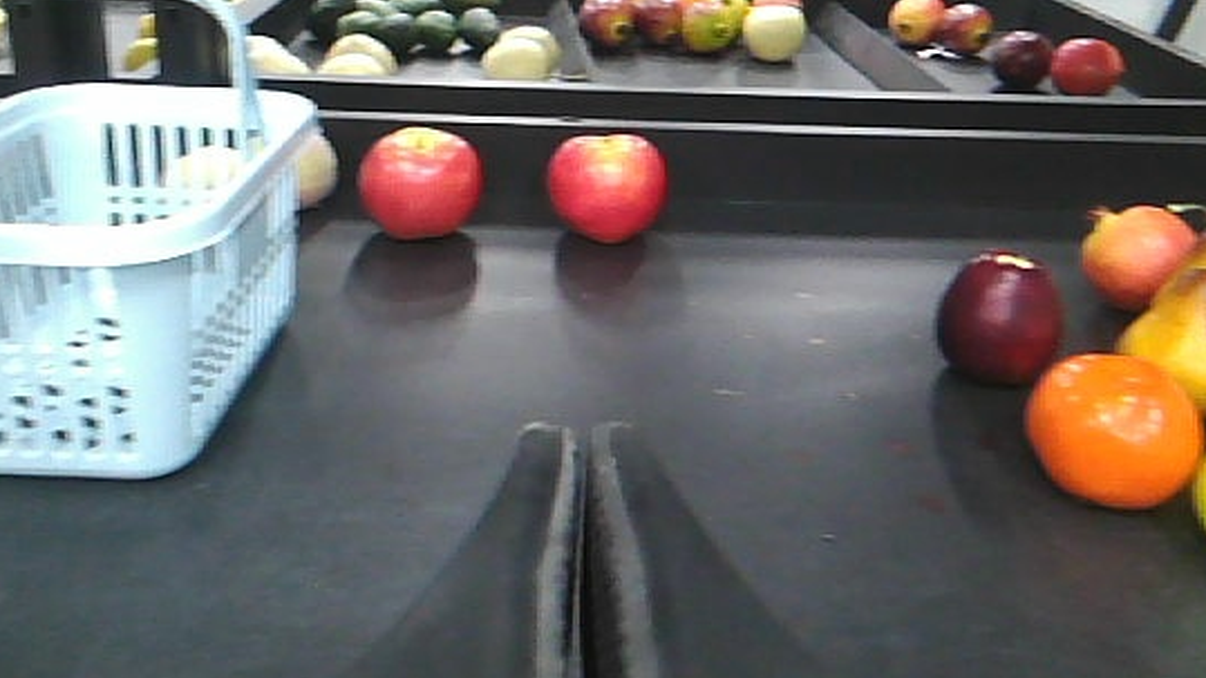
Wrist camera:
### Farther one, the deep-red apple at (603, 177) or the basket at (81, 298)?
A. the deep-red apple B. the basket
A.

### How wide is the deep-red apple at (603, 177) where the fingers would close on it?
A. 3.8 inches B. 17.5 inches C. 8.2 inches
A.

